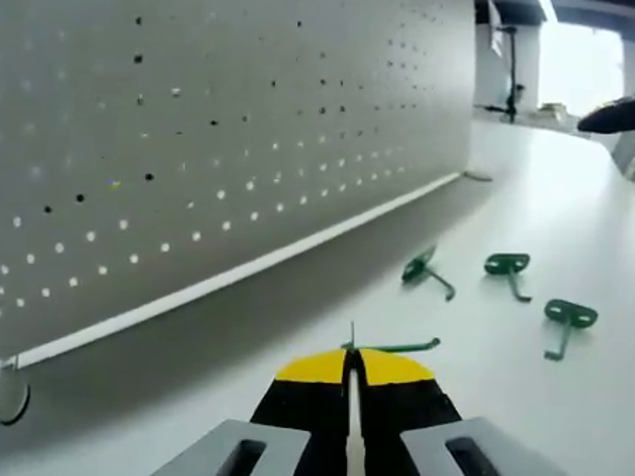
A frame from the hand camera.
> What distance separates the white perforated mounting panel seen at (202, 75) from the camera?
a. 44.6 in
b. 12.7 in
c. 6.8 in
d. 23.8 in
c.
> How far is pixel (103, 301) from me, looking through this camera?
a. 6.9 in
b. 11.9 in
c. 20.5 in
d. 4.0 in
a.
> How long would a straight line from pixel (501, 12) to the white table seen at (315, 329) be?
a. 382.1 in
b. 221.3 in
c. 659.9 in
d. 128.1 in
b.
